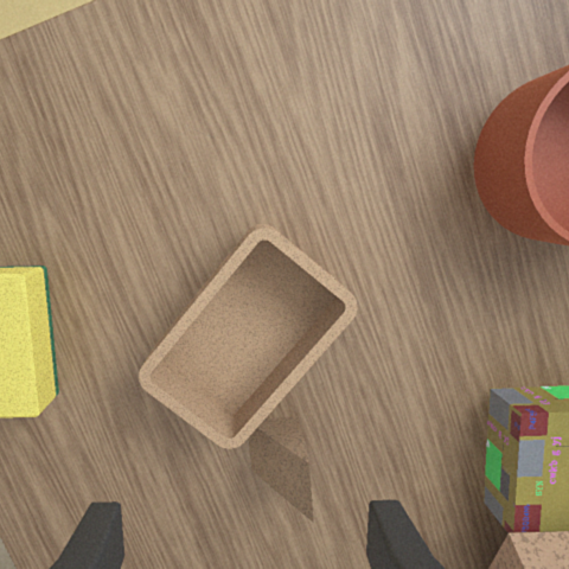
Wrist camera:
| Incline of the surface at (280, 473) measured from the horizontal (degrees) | 60 |
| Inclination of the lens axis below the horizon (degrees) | 79 |
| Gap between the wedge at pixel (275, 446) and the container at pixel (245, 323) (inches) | 0.2 |
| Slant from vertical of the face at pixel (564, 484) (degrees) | 90 |
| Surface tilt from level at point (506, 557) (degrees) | 90 |
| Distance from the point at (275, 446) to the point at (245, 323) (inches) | 3.4 |
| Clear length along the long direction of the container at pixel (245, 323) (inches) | 4.6 |
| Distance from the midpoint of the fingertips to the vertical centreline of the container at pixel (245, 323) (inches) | 0.2 |
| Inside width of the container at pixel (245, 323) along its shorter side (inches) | 2.7 |
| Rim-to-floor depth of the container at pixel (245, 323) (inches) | 1.4 |
